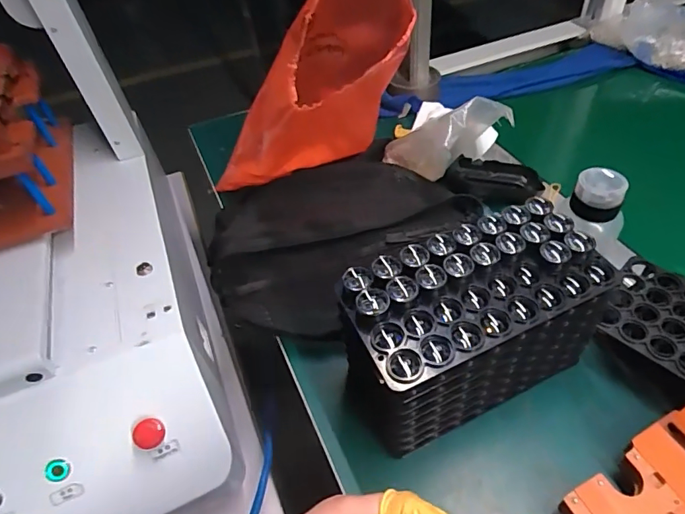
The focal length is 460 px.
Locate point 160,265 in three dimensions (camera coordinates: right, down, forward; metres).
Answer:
(-0.215, 0.011, 0.572)

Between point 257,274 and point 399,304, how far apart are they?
0.229 metres

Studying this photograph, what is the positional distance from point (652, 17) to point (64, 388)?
1.056 meters

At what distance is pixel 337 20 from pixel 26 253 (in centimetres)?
45.3

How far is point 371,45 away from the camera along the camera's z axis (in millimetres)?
555

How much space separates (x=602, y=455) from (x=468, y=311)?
0.595ft

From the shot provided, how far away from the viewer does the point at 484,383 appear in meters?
0.343

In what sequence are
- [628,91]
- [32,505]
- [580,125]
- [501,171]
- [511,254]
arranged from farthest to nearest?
[580,125] → [628,91] → [501,171] → [32,505] → [511,254]

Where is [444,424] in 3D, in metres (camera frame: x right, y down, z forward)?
(0.082, 0.133, 0.359)

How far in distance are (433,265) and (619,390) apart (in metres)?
0.221

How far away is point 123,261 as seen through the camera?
22.98 inches

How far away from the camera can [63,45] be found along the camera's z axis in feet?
2.035

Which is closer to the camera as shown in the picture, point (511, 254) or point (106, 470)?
point (511, 254)

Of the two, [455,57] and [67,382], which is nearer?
[67,382]

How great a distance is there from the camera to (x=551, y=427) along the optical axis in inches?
14.70

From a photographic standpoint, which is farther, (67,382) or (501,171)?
(501,171)

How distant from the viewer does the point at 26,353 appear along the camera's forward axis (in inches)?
18.33

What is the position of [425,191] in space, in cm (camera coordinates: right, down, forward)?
(9.7, -7.6, 52.7)

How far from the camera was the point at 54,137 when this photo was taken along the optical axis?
28.14 inches

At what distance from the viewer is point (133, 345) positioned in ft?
1.652

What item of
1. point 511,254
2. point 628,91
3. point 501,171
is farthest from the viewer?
point 628,91

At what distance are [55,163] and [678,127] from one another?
3.341 feet

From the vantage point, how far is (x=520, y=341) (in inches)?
12.53
